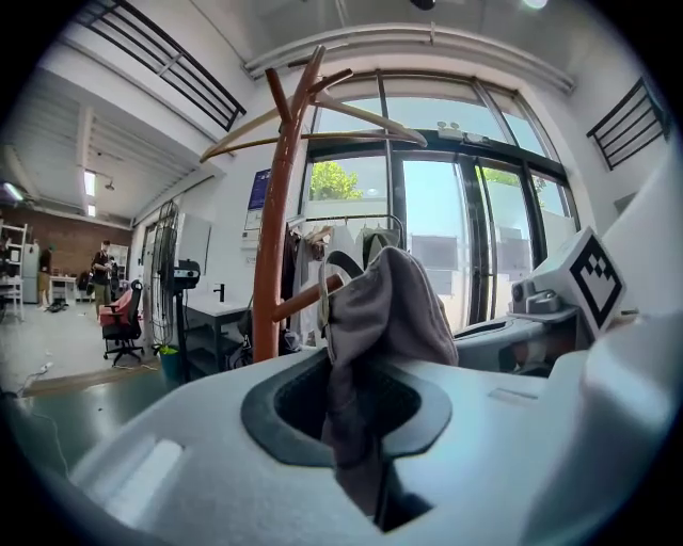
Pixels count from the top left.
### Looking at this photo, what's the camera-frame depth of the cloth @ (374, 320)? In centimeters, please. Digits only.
9.5

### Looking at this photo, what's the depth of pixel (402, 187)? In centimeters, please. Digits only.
133.5

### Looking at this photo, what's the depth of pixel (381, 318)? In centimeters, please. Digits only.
9.5

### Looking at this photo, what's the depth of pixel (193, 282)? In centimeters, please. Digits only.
67.5

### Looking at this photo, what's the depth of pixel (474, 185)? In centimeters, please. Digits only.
119.2

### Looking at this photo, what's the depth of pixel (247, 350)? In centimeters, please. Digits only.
101.6

